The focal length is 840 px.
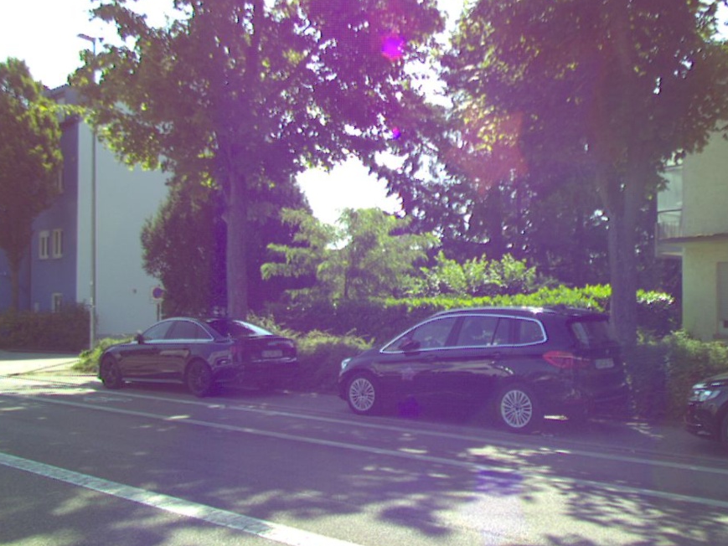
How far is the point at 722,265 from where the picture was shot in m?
19.7

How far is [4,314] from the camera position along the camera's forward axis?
108 feet

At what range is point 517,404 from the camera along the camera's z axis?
10676 millimetres

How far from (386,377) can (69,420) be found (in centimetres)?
439

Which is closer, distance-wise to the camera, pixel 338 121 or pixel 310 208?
pixel 338 121

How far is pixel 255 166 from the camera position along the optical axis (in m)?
19.0

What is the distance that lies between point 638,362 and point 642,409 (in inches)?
35.3

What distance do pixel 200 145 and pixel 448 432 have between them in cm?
1240

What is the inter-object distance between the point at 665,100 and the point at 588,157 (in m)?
1.36

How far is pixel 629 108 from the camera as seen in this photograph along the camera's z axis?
11818mm

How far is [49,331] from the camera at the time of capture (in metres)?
33.6

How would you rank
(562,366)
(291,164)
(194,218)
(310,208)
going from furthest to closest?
1. (310,208)
2. (194,218)
3. (291,164)
4. (562,366)

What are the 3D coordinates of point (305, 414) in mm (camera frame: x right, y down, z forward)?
(-898, 2158, 13027)

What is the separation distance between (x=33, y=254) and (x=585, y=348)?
107ft

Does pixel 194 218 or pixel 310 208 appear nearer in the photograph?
pixel 194 218

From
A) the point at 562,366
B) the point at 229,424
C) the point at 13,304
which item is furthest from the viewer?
the point at 13,304

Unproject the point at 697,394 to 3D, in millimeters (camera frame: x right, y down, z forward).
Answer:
(3808, 1342, 9360)

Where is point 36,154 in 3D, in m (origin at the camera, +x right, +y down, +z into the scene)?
(-12.40, -4.35, 32.34)

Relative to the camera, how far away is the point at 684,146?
1251cm

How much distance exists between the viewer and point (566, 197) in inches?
1345

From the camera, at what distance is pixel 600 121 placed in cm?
1277

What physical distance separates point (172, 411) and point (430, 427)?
4.35 meters

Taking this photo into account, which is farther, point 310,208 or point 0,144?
point 0,144
